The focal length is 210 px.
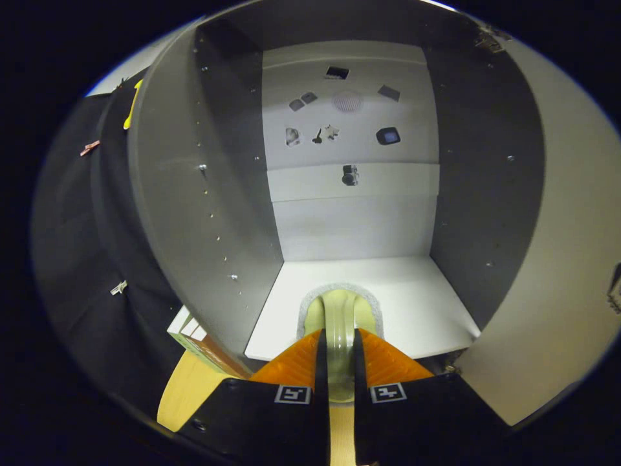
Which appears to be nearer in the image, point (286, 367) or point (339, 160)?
point (286, 367)

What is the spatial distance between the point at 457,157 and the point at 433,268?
0.867 feet

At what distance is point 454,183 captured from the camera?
30.5 centimetres

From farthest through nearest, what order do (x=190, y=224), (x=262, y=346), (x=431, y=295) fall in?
(x=431, y=295)
(x=262, y=346)
(x=190, y=224)

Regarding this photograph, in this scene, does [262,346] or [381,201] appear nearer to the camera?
[262,346]

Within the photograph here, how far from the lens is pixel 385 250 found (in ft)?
1.501

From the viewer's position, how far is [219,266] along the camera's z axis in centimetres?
24.7

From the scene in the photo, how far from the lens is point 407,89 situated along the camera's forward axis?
297 millimetres

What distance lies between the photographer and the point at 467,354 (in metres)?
0.218

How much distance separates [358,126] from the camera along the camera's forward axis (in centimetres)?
35.4

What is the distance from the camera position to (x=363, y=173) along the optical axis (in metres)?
0.392

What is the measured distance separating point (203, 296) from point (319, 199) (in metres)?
0.306

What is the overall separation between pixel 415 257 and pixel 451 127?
33.5cm

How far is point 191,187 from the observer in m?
0.201

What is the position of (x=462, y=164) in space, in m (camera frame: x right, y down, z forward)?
(0.244, -0.135, 0.266)

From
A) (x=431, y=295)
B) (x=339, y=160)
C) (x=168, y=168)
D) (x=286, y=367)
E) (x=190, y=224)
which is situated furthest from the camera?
(x=339, y=160)

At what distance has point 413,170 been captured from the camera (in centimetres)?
37.1

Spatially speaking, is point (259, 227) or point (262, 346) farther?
point (259, 227)

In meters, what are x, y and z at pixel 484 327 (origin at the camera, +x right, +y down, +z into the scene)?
(0.248, 0.159, 0.201)

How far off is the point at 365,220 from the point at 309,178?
15.3 centimetres

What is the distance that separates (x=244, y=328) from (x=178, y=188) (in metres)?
0.234

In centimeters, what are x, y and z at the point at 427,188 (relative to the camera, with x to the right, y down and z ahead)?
(23.6, -11.0, 38.0)

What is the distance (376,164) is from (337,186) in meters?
0.091
